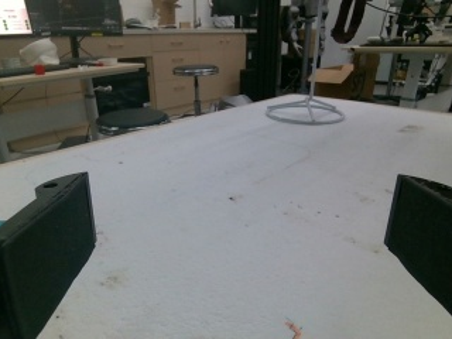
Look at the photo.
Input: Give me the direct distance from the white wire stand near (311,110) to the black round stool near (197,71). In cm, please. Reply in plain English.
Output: The direct distance between the white wire stand near (311,110) and the black round stool near (197,71) works out to 159.3 cm.
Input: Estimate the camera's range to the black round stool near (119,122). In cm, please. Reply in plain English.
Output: The black round stool near (119,122) is at a depth of 128.9 cm.
